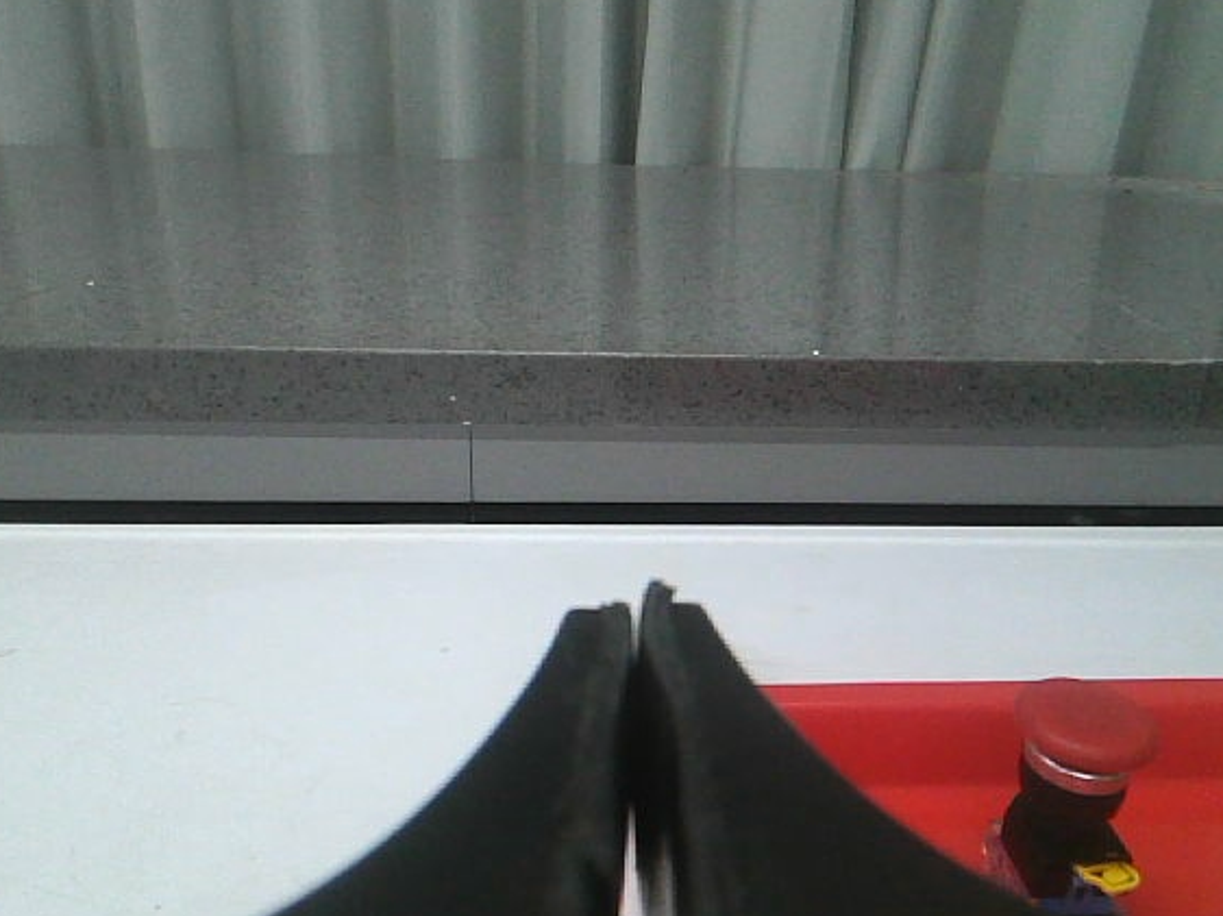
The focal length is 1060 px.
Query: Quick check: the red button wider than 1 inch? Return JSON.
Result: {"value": true}
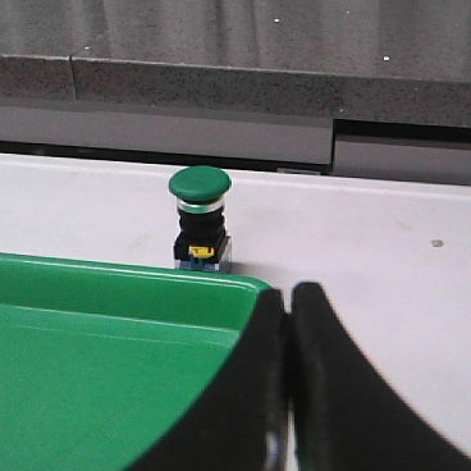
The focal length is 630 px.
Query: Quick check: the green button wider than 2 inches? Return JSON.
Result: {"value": false}
